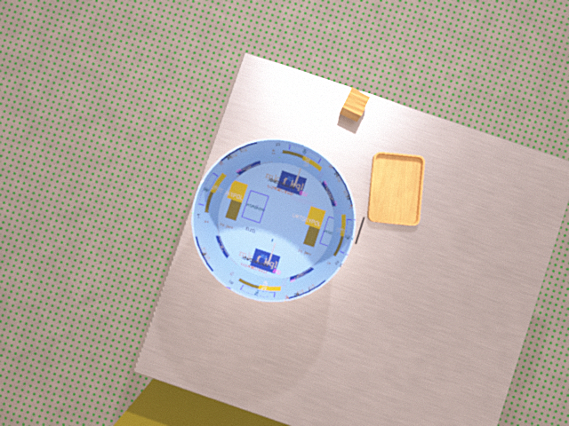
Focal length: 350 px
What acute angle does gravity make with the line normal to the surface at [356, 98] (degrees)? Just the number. 0
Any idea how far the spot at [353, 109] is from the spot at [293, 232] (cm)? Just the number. 26.6
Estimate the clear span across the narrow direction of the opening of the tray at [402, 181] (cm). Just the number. 9.4
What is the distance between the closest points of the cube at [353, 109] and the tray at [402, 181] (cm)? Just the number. 7.5
